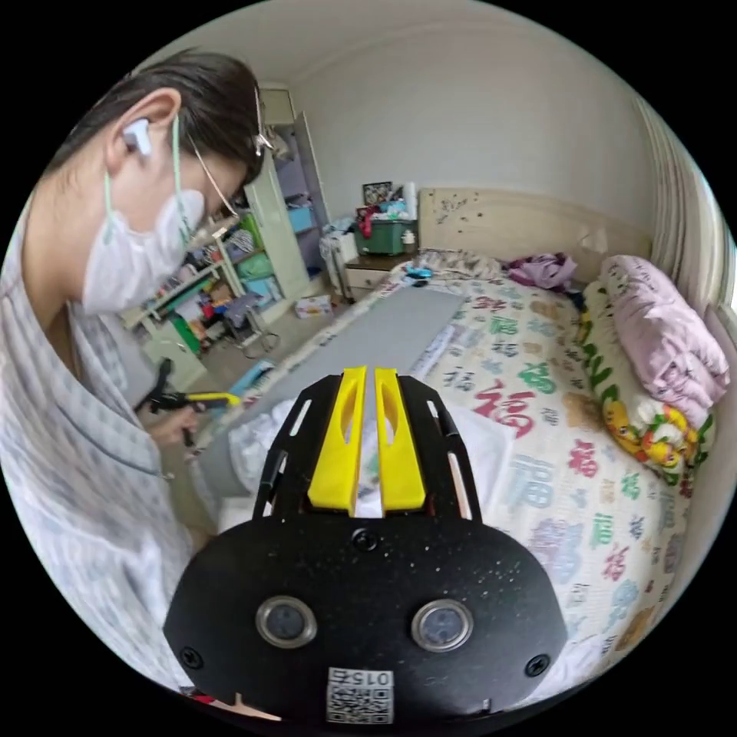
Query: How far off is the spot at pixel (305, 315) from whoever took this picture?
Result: The depth of the spot at pixel (305, 315) is 6.9 ft.
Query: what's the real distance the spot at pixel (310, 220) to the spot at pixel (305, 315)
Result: In the real scene, the spot at pixel (310, 220) and the spot at pixel (305, 315) are separated by 4.0 ft, point to point.
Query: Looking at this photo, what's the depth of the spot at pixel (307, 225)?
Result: The estimated depth of the spot at pixel (307, 225) from the camera is 7.0 ft.
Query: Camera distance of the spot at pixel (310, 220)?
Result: Looking through the camera, the spot at pixel (310, 220) is about 7.0 ft away.
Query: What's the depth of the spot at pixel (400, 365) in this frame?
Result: The z-distance from the camera to the spot at pixel (400, 365) is 2.5 ft.
